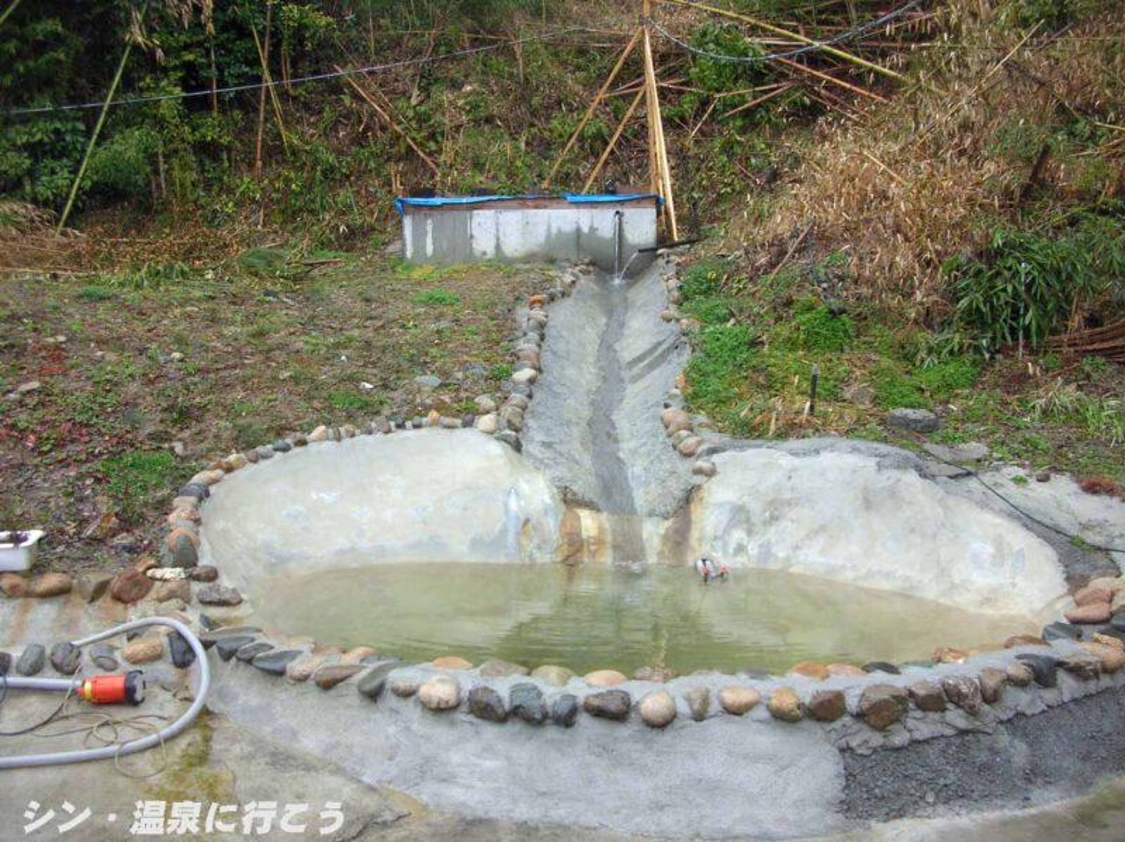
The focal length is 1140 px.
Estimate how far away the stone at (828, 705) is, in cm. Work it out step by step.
Edge pixels: (805, 705), (846, 705)
True size ≈ 16.1 cm
Size in pixels = 846 - 805 = 41 px
Depth = focal length × true size / size in pixels = 1140 × 16.1 / 41 = 447.7 cm
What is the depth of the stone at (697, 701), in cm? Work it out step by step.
Edge pixels: (697, 686), (697, 721)
True size ≈ 11.8 cm
Size in pixels = 721 - 686 = 35 px
Depth = focal length × true size / size in pixels = 1140 × 11.8 / 35 = 384.3 cm
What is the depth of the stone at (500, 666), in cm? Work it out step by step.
Edge pixels: (477, 669), (528, 669)
True size ≈ 18.4 cm
Size in pixels = 528 - 477 = 51 px
Depth = focal length × true size / size in pixels = 1140 × 18.4 / 51 = 411.3 cm
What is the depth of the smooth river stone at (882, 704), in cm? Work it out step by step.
Edge pixels: (857, 706), (908, 706)
True size ≈ 17.3 cm
Size in pixels = 908 - 857 = 51 px
Depth = focal length × true size / size in pixels = 1140 × 17.3 / 51 = 386.7 cm
